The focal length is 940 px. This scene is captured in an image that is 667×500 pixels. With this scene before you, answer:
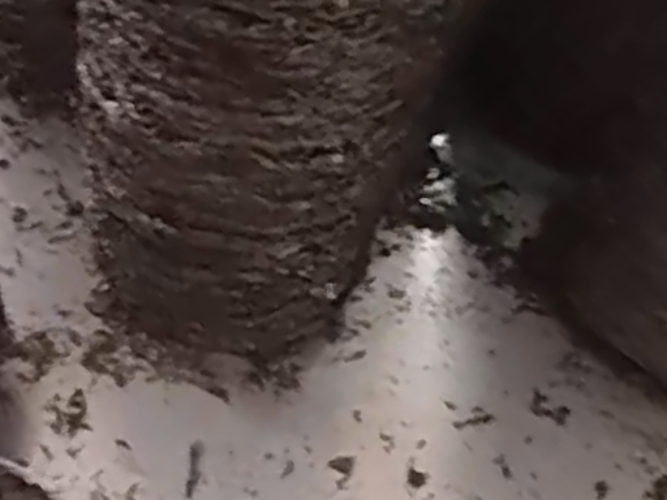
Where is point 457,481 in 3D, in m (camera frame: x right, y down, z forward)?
(0.073, 0.139, 0.581)

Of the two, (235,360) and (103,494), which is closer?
(103,494)

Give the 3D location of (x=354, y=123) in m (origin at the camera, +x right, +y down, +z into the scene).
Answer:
(0.010, -0.066, 0.491)

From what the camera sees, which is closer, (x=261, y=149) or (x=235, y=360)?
(x=261, y=149)

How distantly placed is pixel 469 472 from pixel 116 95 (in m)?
0.31

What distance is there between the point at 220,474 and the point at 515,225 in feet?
0.99

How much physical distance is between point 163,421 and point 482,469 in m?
0.20

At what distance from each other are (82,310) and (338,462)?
7.70 inches

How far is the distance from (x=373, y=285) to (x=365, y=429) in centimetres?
11.2

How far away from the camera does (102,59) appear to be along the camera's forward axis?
0.49m

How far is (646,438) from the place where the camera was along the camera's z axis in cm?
61.8

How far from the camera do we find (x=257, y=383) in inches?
23.60

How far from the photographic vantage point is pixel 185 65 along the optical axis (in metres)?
0.45

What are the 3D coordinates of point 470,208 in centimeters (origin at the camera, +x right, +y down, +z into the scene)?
(10.1, -3.1, 72.5)

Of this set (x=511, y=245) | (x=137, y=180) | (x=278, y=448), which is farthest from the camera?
(x=511, y=245)

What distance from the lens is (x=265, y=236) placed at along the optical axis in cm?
53.1

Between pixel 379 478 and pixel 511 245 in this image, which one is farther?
pixel 511 245

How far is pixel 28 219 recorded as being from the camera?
66.1 centimetres

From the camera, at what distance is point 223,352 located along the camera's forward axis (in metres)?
0.61

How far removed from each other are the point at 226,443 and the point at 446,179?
0.929 feet

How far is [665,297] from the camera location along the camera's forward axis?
1.936ft

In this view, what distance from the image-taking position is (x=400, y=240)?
699mm

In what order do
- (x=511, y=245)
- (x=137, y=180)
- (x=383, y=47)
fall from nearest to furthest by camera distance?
(x=383, y=47), (x=137, y=180), (x=511, y=245)
